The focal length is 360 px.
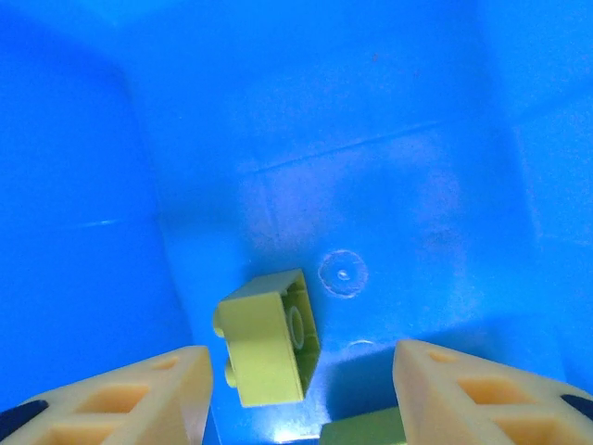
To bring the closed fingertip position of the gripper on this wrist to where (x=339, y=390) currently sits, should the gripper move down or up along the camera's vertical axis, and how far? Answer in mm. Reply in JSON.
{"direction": "down", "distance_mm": 24}

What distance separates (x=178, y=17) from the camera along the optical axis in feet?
0.415

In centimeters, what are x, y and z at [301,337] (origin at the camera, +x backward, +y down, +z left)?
(-11.2, 3.5, -0.1)

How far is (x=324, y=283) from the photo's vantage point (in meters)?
0.127

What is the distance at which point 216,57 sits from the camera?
0.127 meters

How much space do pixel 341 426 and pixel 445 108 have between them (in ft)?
0.362

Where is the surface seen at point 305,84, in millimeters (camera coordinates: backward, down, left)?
(-122, -47, -3)

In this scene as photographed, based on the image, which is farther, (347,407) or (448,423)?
(347,407)

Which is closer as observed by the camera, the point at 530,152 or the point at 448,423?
the point at 448,423

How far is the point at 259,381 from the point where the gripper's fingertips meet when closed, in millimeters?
16

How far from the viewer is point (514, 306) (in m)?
0.114

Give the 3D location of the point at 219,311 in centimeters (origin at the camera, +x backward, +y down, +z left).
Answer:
(-10.1, 2.5, 2.2)

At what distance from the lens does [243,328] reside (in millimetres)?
100

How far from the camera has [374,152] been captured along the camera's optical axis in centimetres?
12.0

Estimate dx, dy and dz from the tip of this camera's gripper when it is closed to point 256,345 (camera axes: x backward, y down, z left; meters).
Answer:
(-0.006, -0.002, 0.012)

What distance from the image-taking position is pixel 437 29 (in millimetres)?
113

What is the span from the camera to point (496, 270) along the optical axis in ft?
0.377

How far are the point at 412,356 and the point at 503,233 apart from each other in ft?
0.192

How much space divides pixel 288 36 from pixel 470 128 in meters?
0.067

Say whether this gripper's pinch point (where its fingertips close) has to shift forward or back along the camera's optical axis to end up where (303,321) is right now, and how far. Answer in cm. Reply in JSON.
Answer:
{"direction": "forward", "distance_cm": 2.9}

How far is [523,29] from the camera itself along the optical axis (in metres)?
0.100

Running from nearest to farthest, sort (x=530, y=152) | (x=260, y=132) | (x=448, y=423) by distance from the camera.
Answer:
(x=448, y=423) → (x=530, y=152) → (x=260, y=132)

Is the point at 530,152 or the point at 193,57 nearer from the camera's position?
the point at 530,152

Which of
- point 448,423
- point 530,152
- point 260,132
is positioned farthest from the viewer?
point 260,132

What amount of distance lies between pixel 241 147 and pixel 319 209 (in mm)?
35

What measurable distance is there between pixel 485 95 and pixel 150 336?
131 millimetres

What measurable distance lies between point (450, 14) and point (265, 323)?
10.9 centimetres
